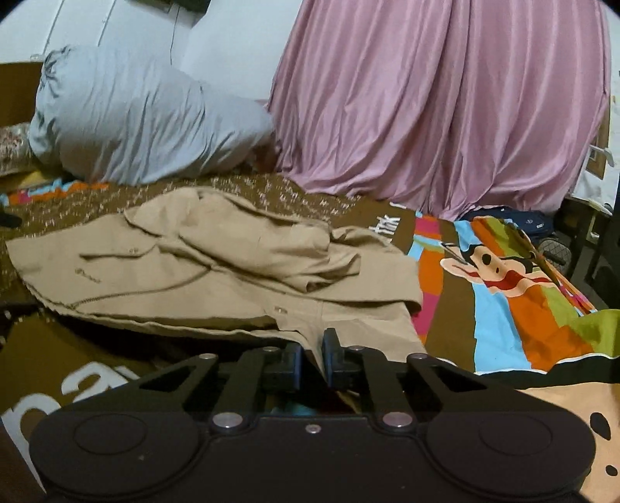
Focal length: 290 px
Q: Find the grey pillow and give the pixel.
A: (136, 124)
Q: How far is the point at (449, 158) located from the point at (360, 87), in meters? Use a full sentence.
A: Between the point at (449, 158) and the point at (360, 87), the distance is 0.515 m.
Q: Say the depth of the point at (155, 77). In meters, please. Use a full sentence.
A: Looking through the camera, the point at (155, 77) is about 0.724 m away.
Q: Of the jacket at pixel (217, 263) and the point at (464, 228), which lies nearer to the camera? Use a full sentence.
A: Of the jacket at pixel (217, 263) and the point at (464, 228), the shallower in depth is the jacket at pixel (217, 263).
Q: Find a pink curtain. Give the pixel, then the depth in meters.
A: (445, 101), 1.029 m
